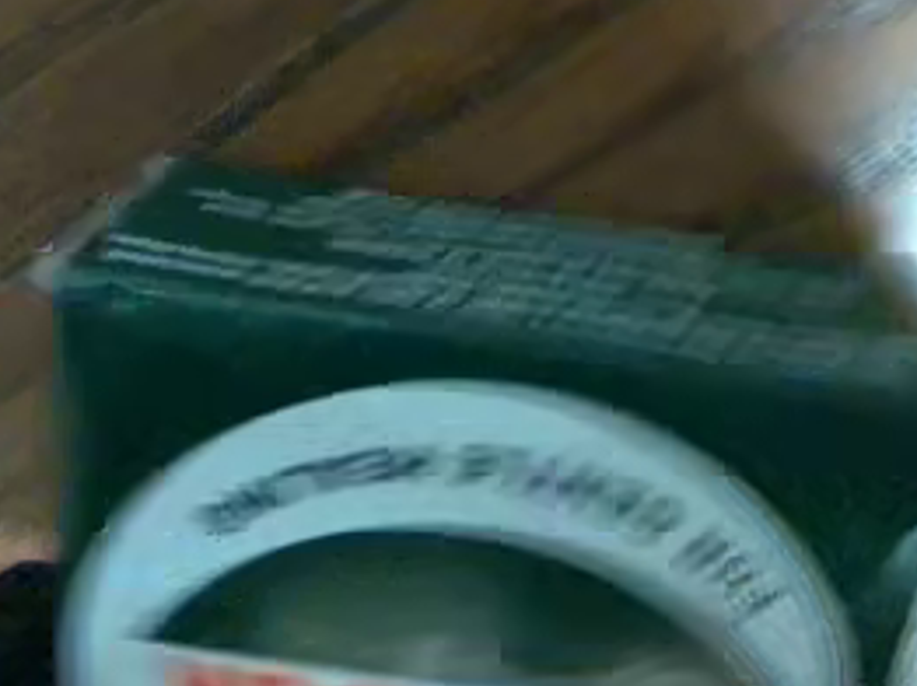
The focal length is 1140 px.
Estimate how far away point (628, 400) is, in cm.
6.7
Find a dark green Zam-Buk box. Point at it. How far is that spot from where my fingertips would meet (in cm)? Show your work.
Where the fingertips would meet: pixel (497, 616), depth: about 9.5 cm
Dark green Zam-Buk box: pixel (519, 460), depth: about 6.7 cm
Ahead = object depth - fingertip depth = 6.7 - 9.5 = -2.8 cm
Right of the fingertips: about 0.2 cm
Down from the fingertips: about -1.9 cm
Straight-line distance = sqrt(ahead^2 + right^2 + down^2) = sqrt((-2.8)^2 + 0.2^2 + (-1.9)^2) = 3.4 cm
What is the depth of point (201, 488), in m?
0.069
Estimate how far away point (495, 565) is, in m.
0.068
